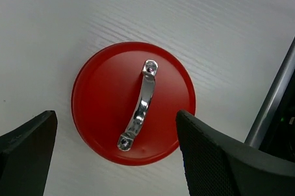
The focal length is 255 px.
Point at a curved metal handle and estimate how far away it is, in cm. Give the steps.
Position in the image: (138, 104)
Endpoints: (124, 150), (154, 61)
Span in pixels = √((154 - 124)² + (150 - 61)²) = 94 px
Physical span ≈ 7.8 cm
Depth = focal length · physical span / span in pixels = 255 · 7.8 / 94 = 21.2 cm
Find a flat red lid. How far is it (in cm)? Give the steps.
Position in the image: (103, 100)
Endpoints: (104, 157), (158, 47)
Span in pixels = √((158 - 104)² + (157 - 47)²) = 123 px
Physical span ≈ 10.3 cm
Depth = focal length · physical span / span in pixels = 255 · 10.3 / 123 = 21.4 cm
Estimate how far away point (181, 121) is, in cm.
13.4
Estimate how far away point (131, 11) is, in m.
0.23
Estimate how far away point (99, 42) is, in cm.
22.6
